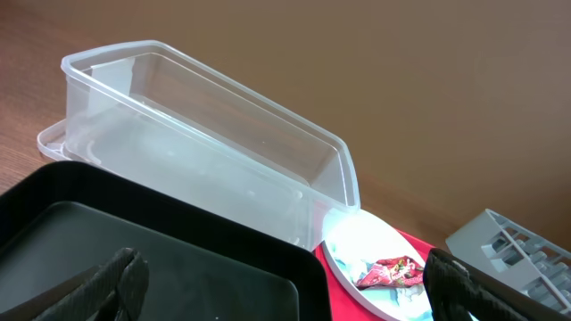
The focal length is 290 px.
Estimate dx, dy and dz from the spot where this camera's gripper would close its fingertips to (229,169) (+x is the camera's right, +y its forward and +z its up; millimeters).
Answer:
(-53, 183, 26)

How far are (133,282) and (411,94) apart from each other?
0.587m

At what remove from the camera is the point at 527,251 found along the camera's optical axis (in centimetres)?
58.5

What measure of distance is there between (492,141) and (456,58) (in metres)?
0.204

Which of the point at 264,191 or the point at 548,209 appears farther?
the point at 548,209

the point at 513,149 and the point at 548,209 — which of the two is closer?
the point at 513,149

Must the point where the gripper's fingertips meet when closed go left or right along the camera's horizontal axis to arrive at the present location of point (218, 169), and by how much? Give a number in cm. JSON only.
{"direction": "left", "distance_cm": 6.5}

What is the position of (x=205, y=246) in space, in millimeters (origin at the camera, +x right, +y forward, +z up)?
(-81, 292, -86)

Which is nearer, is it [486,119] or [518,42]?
[518,42]

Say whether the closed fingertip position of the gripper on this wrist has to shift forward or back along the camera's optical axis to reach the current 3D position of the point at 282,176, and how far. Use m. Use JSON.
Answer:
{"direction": "forward", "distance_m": 0.176}

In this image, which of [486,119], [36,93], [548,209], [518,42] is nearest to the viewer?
[36,93]

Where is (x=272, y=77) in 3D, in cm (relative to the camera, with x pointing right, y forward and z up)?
(-2.6, 56.7, 16.5)

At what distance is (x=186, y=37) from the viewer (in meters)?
0.538

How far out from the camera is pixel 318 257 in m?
0.348

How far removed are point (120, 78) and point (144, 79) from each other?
2.49 inches

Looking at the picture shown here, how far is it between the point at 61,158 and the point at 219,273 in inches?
7.87

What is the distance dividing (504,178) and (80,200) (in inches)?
30.76

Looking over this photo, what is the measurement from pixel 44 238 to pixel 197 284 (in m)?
0.127

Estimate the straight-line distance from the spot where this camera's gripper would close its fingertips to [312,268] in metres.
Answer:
0.220

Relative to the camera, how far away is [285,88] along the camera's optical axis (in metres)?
0.576

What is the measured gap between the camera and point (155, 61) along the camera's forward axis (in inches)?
16.27

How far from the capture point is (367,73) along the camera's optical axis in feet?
1.813

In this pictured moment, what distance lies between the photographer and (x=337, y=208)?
0.929 feet

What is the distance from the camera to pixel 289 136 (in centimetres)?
44.7

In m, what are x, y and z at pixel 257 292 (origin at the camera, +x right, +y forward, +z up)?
(-0.028, 0.283, -0.128)

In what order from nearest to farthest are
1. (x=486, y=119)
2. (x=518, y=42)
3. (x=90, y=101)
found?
(x=90, y=101) < (x=518, y=42) < (x=486, y=119)

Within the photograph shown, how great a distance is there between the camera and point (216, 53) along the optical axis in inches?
21.67
